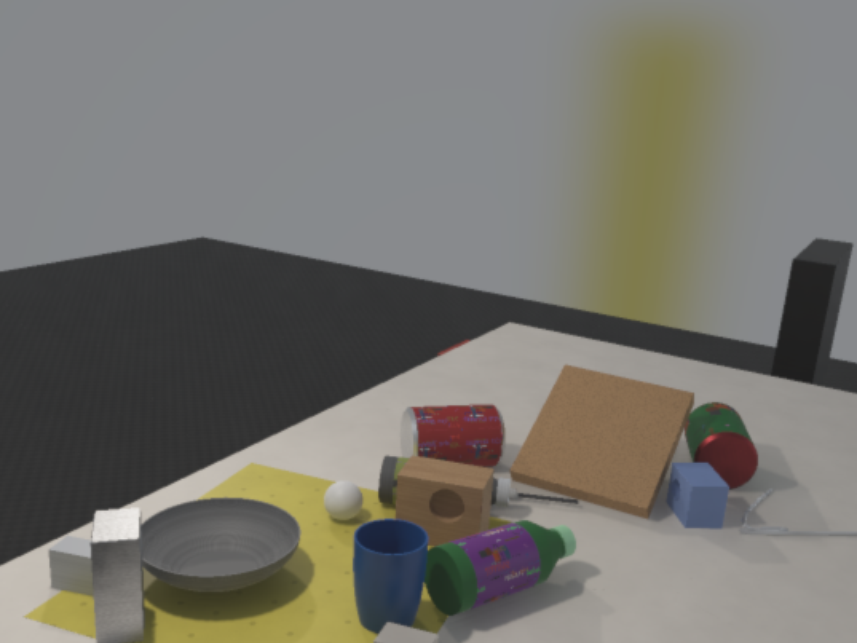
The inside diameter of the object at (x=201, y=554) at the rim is 5.5 inches.
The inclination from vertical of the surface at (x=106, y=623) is 0°.
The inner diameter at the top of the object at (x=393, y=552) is 2.3 inches.
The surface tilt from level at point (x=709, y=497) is 90°.
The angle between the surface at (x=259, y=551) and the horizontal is 28°.
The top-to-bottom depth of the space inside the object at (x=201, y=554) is 1.4 inches.
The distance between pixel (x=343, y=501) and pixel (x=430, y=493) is 3.7 inches.
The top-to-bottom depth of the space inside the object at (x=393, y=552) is 2.9 inches.
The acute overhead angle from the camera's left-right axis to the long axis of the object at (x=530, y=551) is 35°.
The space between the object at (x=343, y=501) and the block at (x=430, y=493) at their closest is 1.7 inches.
